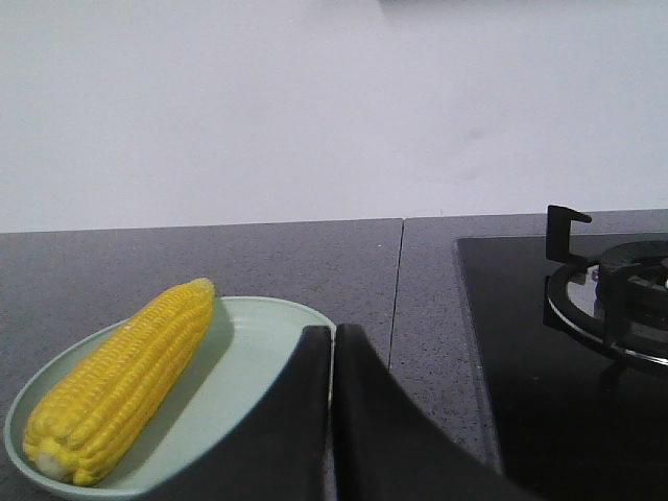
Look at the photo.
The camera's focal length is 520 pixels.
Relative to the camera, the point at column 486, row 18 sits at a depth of 22 inches.
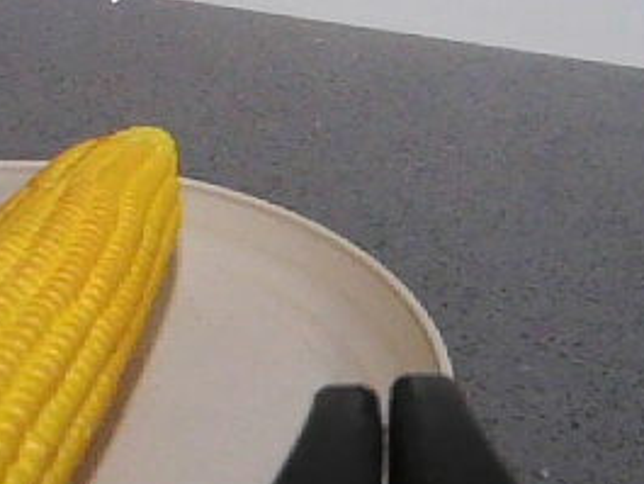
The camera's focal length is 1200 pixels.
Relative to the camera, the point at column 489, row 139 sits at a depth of 20 inches.
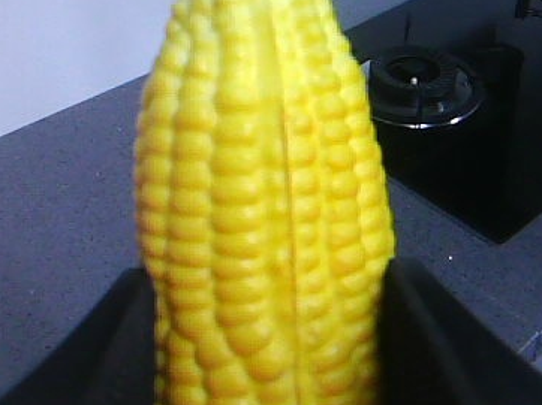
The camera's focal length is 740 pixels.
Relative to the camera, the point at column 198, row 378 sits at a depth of 4 inches.
